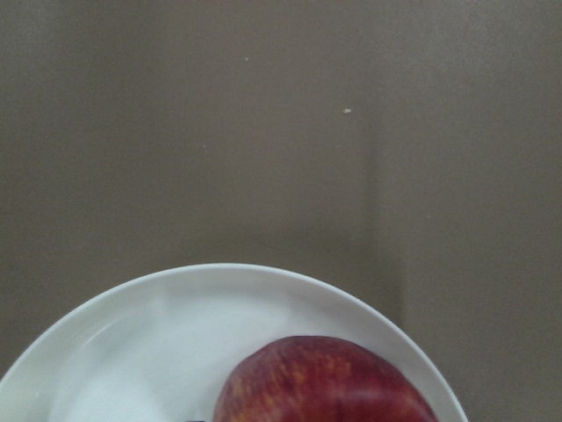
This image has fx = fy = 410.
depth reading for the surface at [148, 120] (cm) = 17
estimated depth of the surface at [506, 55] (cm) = 17
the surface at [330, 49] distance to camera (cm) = 17
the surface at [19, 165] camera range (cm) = 17
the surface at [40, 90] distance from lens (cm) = 17
